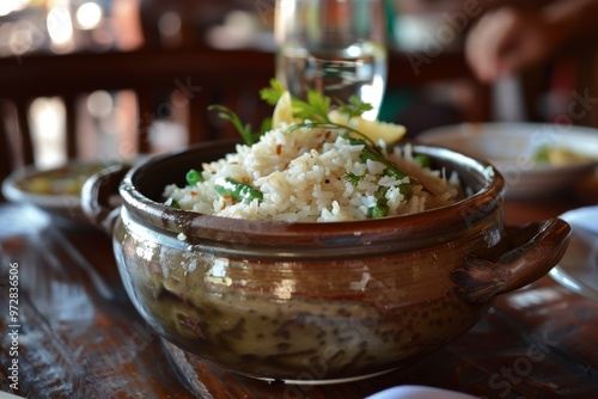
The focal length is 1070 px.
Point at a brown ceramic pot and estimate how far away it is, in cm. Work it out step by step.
Position in the image: (317, 272)
Edges: (120, 269), (539, 276)
Size in the image = √((539 − 120)² + (276 − 269)²) = 419 px
True size ≈ 19.2 cm
Distance = focal length × true size / size in the image = 1070 × 19.2 / 419 = 49.0 cm
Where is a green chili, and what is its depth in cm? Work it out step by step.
Position in the image: (238, 190)
Edges: (215, 183), (262, 197)
Size in the image = √((262 − 215)² + (197 − 183)²) = 49 px
True size ≈ 2.4 cm
Distance = focal length × true size / size in the image = 1070 × 2.4 / 49 = 52.4 cm
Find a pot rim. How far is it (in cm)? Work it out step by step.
Position in the image: (321, 231)
Edges: (127, 209), (500, 206)
Size in the image = √((500 − 127)² + (209 − 206)²) = 373 px
True size ≈ 16.8 cm
Distance = focal length × true size / size in the image = 1070 × 16.8 / 373 = 48.2 cm
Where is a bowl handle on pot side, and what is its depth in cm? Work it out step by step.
Position in the image: (513, 262)
Edges: (457, 294), (569, 229)
Size in the image = √((569 − 457)² + (294 − 229)²) = 129 px
True size ≈ 6.1 cm
Distance = focal length × true size / size in the image = 1070 × 6.1 / 129 = 50.6 cm
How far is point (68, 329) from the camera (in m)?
0.609
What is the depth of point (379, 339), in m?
0.490
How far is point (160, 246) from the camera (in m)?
0.502
